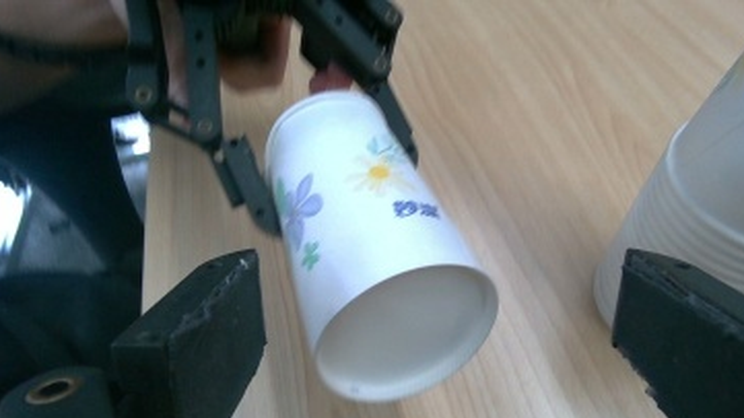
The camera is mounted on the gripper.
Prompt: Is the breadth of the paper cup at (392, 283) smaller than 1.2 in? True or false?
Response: False

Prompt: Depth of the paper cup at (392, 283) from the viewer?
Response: 5 in

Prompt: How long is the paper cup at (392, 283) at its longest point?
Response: 4 in

